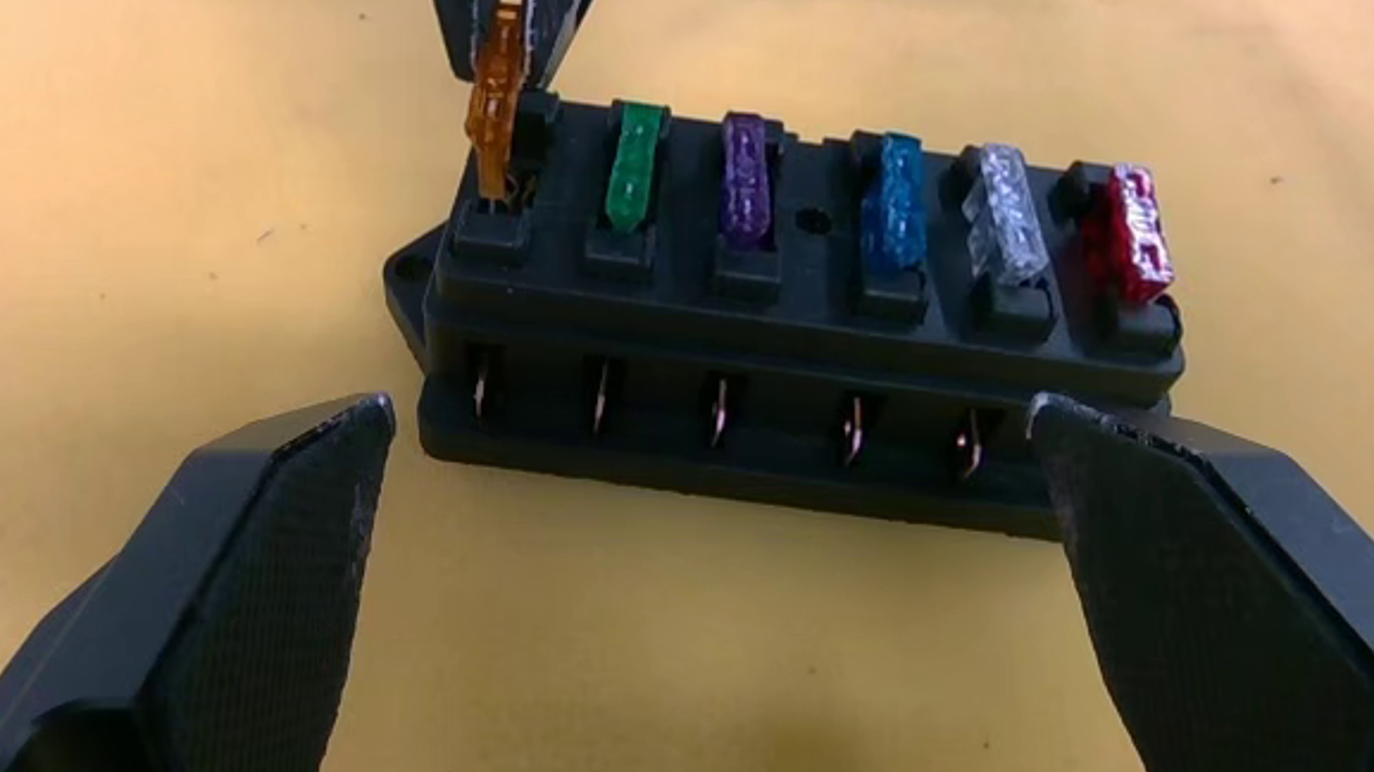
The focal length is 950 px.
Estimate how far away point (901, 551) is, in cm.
12.7
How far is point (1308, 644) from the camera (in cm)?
6.1
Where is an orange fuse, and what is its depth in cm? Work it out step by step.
Location: (494, 106)
Edge pixels: (482, 195), (507, 4)
Apparent size = √((507 - 482)² + (195 - 4)²) = 193 px
Actual size ≈ 2.3 cm
Distance from the camera = focal length · actual size / apparent size = 950 · 2.3 / 193 = 11.3 cm
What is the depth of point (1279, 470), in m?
0.072
